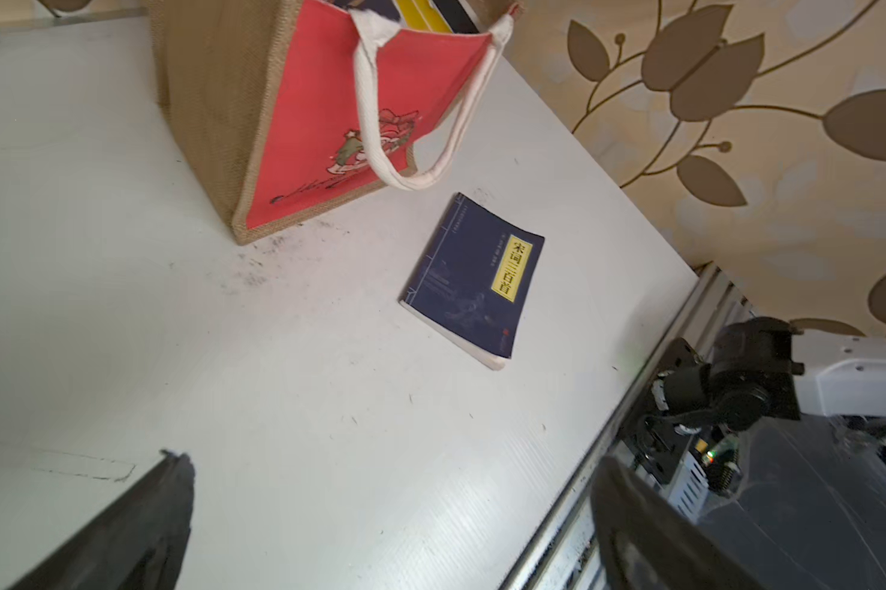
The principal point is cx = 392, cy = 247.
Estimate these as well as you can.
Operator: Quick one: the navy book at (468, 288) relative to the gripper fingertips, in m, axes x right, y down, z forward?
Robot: (0.087, -0.009, 0.368)
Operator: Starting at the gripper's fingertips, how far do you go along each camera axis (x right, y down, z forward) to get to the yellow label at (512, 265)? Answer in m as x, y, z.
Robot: (0.148, -0.032, 0.405)
